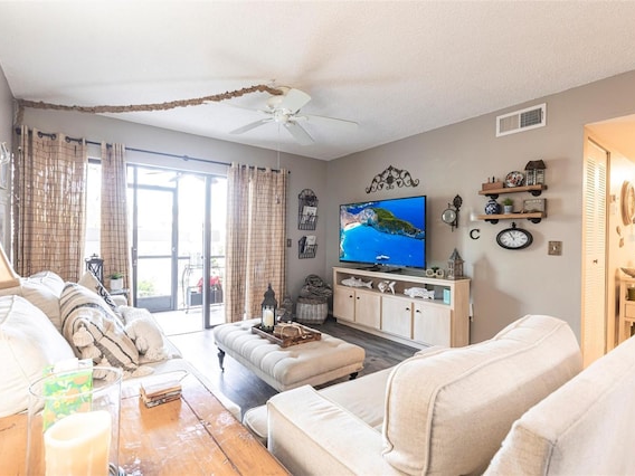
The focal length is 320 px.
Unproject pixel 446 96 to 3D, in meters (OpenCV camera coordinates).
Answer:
(1.20, -1.32, 2.98)

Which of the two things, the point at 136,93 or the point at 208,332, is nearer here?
the point at 136,93

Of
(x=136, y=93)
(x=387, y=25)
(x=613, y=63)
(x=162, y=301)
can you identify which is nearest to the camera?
(x=387, y=25)

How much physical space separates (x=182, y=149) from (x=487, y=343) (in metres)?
4.06

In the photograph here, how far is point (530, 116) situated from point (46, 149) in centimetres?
474

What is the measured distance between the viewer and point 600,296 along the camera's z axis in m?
3.23

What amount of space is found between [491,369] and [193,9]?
2.27 meters

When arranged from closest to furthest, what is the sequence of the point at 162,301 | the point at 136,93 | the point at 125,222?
the point at 136,93, the point at 125,222, the point at 162,301

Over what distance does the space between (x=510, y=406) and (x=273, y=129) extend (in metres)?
3.68

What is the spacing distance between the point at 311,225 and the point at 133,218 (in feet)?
8.42

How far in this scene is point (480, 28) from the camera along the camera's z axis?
201 cm

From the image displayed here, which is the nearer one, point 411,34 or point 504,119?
point 411,34

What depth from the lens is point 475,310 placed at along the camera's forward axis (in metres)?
3.47

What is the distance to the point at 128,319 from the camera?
7.64ft

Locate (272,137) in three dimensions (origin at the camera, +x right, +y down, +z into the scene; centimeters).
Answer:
(-61, -134, 423)

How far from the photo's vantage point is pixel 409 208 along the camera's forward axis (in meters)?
3.90

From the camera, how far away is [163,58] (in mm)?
2344

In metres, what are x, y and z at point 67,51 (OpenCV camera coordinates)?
(-1.80, -1.34, 2.24)

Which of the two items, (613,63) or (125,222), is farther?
(125,222)

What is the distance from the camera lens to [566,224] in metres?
2.84

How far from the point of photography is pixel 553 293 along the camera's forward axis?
2.90 m

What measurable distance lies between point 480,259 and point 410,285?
0.96 meters

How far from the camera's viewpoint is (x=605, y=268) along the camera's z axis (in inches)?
131
